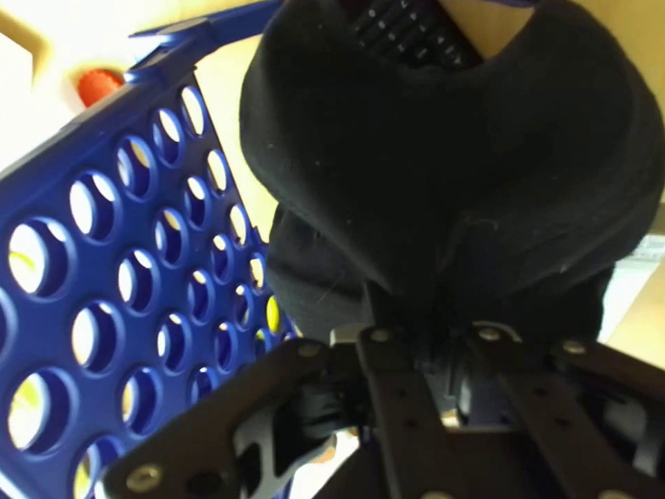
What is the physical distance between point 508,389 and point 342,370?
38 mm

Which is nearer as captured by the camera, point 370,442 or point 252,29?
point 370,442

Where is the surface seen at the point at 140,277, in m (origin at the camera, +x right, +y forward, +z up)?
(-0.079, 0.207, -0.012)

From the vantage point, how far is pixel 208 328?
249 millimetres

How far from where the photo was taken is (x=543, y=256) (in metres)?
0.160

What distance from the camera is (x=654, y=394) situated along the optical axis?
10.4 cm

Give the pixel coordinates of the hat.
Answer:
(459,173)

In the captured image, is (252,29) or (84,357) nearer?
(84,357)

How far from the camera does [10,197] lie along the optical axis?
0.148m

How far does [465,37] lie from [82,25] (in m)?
0.225

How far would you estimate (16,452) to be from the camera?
0.460 ft

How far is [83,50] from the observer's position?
0.312 m

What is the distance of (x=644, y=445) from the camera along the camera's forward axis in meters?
0.107

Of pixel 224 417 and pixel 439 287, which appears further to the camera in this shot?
pixel 439 287

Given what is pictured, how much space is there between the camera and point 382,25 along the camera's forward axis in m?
0.254

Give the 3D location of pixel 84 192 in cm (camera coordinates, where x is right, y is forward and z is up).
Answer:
(-9.1, 18.4, 2.1)

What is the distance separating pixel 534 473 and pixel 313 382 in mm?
48

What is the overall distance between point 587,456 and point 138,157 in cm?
19.5
